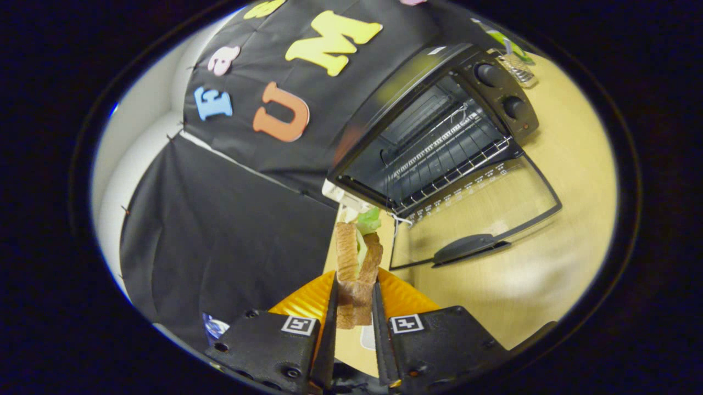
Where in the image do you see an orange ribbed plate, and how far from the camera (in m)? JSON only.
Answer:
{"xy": [401, 299], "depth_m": 0.093}

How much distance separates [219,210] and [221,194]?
11.4 centimetres

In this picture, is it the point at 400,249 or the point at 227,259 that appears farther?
the point at 227,259

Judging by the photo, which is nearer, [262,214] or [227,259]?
[227,259]

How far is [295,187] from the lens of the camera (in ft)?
3.311

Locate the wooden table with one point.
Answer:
[554, 258]

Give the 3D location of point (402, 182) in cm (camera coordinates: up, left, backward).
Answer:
(5.2, -9.4, -35.7)

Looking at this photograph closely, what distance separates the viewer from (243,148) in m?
0.872

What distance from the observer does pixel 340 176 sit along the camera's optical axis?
0.288 m

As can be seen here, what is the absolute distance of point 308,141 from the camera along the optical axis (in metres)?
0.761

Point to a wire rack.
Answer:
[450,153]

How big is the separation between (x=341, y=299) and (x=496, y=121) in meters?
0.272

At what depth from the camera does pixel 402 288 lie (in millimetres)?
106

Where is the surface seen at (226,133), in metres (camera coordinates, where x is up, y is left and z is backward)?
(0.503, 0.791, -0.801)

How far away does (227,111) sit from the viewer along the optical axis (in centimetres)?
69.0

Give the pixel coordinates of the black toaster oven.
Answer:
[434,127]

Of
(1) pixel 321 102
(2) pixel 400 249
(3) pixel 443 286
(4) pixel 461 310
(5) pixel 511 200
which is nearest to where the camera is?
(4) pixel 461 310

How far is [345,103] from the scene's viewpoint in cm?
59.0

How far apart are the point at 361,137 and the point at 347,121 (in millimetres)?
518

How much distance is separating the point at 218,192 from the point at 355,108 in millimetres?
878

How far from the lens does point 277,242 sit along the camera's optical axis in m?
0.854
